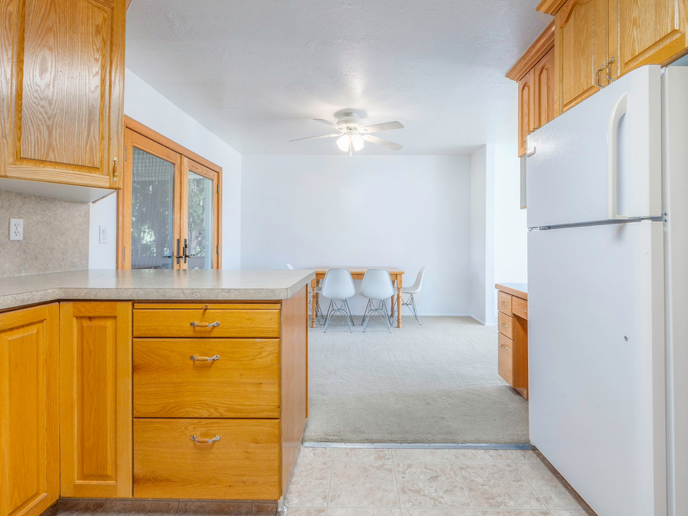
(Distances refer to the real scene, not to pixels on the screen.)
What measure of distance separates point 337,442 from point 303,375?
38cm

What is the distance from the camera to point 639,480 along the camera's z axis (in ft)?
3.90

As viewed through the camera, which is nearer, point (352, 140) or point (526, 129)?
point (526, 129)

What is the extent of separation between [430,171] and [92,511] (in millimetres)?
5174

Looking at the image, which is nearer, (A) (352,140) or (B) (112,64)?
(B) (112,64)

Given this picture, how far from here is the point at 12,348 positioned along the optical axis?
1.22m

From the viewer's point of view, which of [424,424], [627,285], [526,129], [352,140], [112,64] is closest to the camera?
[627,285]

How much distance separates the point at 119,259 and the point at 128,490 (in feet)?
6.06

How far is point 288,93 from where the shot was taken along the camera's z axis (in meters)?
3.33

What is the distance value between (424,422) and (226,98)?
2992mm

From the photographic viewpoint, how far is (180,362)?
1400mm

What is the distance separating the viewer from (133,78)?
2.97 metres

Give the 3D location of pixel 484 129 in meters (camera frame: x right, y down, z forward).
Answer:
(1.54, -1.41, 4.41)

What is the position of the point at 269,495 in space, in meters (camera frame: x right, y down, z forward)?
(-0.26, 0.84, 1.42)

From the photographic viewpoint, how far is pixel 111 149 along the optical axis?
179 cm

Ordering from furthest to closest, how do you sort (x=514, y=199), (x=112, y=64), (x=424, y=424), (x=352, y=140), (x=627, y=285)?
(x=514, y=199) → (x=352, y=140) → (x=424, y=424) → (x=112, y=64) → (x=627, y=285)

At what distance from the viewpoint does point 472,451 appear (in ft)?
6.44

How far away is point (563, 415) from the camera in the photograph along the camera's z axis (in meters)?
1.59

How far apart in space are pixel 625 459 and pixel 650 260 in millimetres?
622

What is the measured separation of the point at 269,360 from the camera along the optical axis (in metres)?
1.39

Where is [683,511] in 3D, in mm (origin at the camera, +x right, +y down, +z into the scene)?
(967, 720, 1142)

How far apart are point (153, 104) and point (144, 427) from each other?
9.03ft

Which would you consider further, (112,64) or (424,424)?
(424,424)
